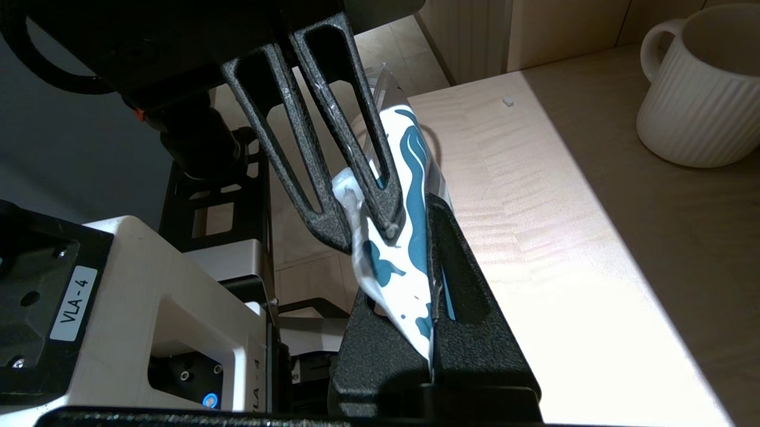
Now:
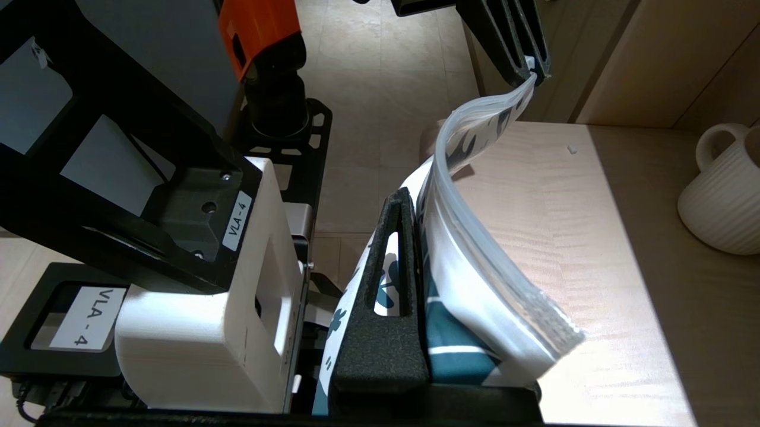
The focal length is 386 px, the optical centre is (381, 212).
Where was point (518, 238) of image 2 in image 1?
[464, 217]
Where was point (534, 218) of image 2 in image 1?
[478, 190]
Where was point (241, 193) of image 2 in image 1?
[78, 269]
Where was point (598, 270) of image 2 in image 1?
[560, 229]
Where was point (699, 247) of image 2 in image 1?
[671, 170]
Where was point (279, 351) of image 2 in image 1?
[238, 409]
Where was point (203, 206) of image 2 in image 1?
[23, 298]
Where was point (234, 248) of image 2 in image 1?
[71, 337]
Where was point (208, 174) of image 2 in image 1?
[39, 257]
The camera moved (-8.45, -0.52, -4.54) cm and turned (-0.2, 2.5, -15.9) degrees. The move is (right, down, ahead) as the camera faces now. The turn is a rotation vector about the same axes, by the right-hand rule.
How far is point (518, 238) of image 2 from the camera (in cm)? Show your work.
Same point in image 1: (464, 217)
Lens distortion: small
Without the rotation = (464, 217) rotated by (0.2, -2.5, 15.9) degrees = (442, 236)
Shift in x = 442 - 518 = -76 px
Pixels from centre = 442 - 381 = 61 px
Depth = (focal length · move right - pixels from centre · move ahead) / shift = (386 · (-8.45) - 61 · (-4.54)) / (-76) = (-3261.7 - (-276.94)) / (-76) = -2984.76 / (-76) = 39.3 cm
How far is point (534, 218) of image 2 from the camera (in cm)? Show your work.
Same point in image 1: (478, 190)
Lens distortion: small
Without the rotation = (478, 190) rotated by (0.2, -2.5, 15.9) degrees = (463, 214)
Shift in x = 463 - 534 = -71 px
Pixels from centre = 463 - 381 = 82 px
Depth = (focal length · move right - pixels from centre · move ahead) / shift = (386 · (-8.45) - 82 · (-4.54)) / (-71) = (-3261.7 - (-372.28)) / (-71) = -2889.42 / (-71) = 40.7 cm
